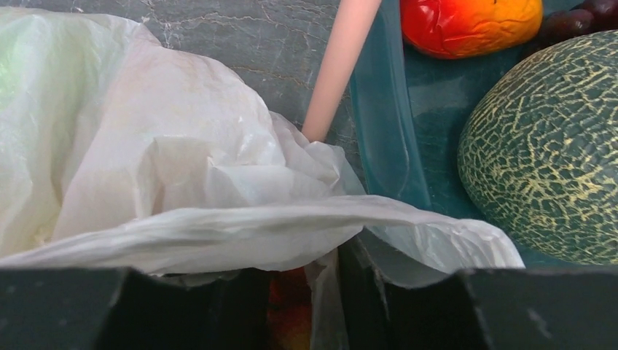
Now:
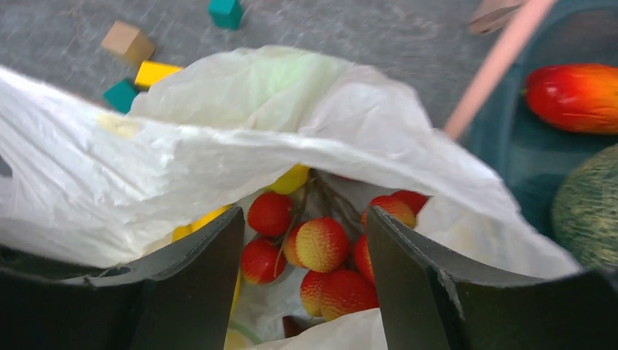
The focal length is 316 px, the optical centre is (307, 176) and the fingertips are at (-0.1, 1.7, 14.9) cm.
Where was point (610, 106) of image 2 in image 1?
[490, 20]
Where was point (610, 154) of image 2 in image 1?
[517, 73]
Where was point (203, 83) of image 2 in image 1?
out of view
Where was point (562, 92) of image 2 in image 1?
[438, 10]
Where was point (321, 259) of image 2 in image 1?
out of view
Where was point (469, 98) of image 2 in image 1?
[336, 50]
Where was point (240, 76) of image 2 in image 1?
out of view
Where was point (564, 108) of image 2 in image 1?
[444, 32]
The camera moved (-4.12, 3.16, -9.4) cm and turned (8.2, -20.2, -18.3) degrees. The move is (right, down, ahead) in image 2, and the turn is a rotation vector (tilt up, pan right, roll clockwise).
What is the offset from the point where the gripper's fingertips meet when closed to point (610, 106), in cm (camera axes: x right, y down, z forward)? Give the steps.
In image 1: (490, 20)
Lens distortion: small
Corrected for the turn = (490, 20) rotated by (-8.2, 20.2, 18.3) degrees = (720, 131)
Disparity in x = 720 − 610 = 110 px
Pixels from centre = 720 − 307 = 413 px
Depth = (focal length × move right − pixels from centre × move ahead) / disparity = (316 × (-4.12) − 413 × (-9.4)) / 110 = (-1301.92 − (-3882.2)) / 110 = 2580.28 / 110 = 23.5 cm
Right of the camera ≈ 22.8 cm
Down from the camera ≈ -5.2 cm
Offset = (right, down, depth) − fingertips = (22.8, -5.2, 23.5) − (-0.1, 1.7, 14.9) = (22.9, -6.9, 8.6) cm
If I closed now, would that point be between the fingertips? no
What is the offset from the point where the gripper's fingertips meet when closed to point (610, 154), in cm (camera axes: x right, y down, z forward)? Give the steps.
In image 1: (517, 73)
Lens distortion: small
Corrected for the turn = (517, 73) rotated by (-8.2, 20.2, 18.3) degrees = (755, 208)
Disparity in x = 755 − 610 = 145 px
Pixels from centre = 755 − 307 = 448 px
Depth = (focal length × move right − pixels from centre × move ahead) / disparity = (316 × (-4.12) − 448 × (-9.4)) / 145 = (-1301.92 − (-4211.2)) / 145 = 2909.28 / 145 = 20.1 cm
Right of the camera ≈ 19.5 cm
Down from the camera ≈ -1.4 cm
Offset = (right, down, depth) − fingertips = (19.5, -1.4, 20.1) − (-0.1, 1.7, 14.9) = (19.6, -3.1, 5.2) cm
If I closed now, would that point be between the fingertips? no
